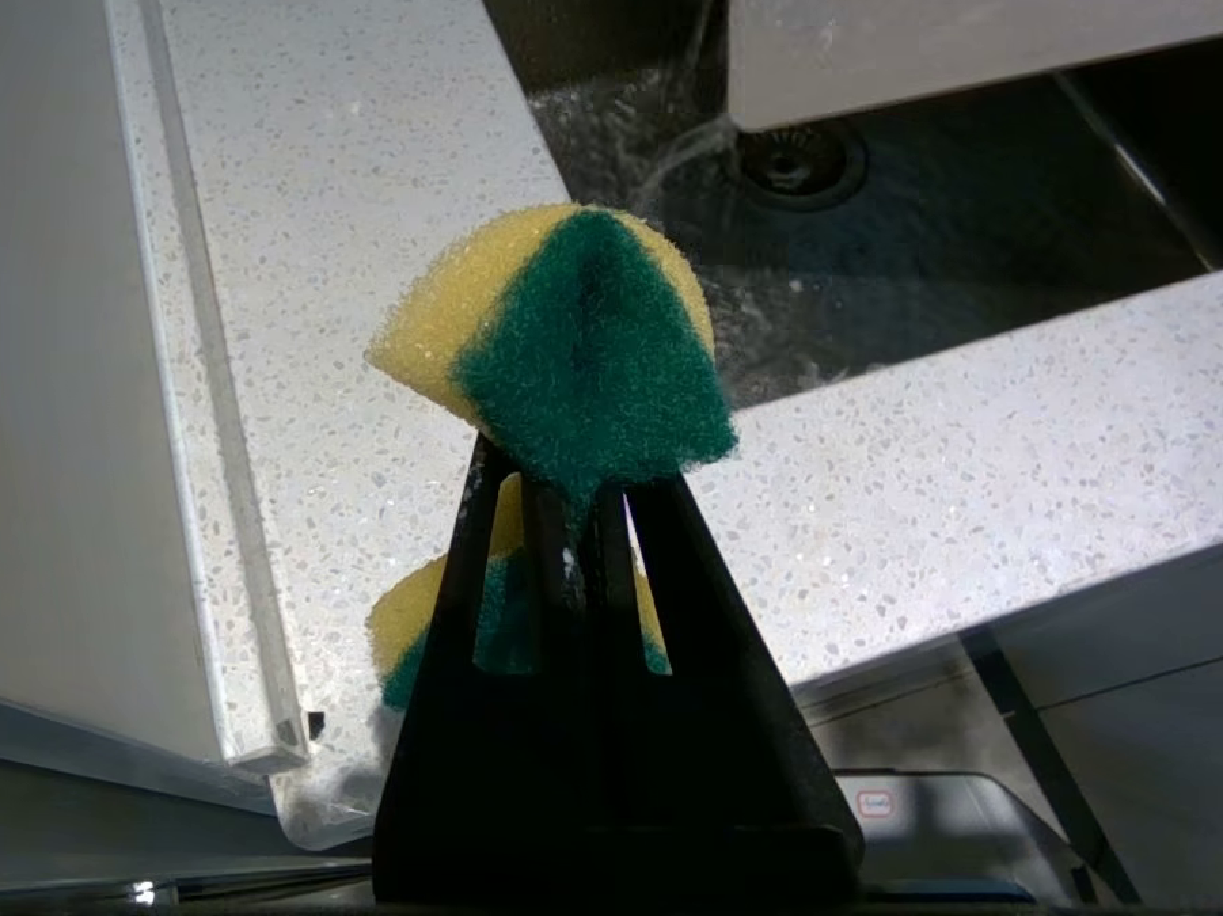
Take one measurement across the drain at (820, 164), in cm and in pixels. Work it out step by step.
Actual size ≈ 10.2 cm
Edge pixels: (740, 177), (866, 157)
Size in pixels = √((866 - 740)² + (177 - 157)²) = 128 px
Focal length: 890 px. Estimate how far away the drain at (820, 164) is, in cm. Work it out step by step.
Depth = focal length × actual size / size in pixels = 890 × 10.2 / 128 = 70.9 cm
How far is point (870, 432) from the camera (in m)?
0.32
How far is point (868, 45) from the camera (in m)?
0.43
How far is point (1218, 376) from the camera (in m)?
0.33
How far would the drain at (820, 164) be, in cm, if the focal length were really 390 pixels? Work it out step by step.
Depth = focal length × actual size / size in pixels = 390 × 10.2 / 128 = 31.1 cm
